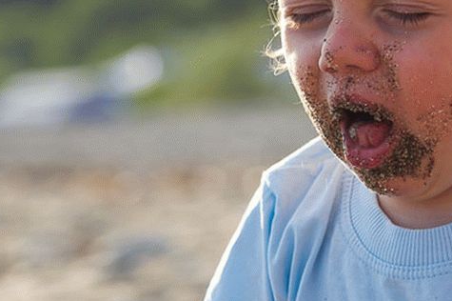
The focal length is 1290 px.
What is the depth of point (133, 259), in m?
3.986
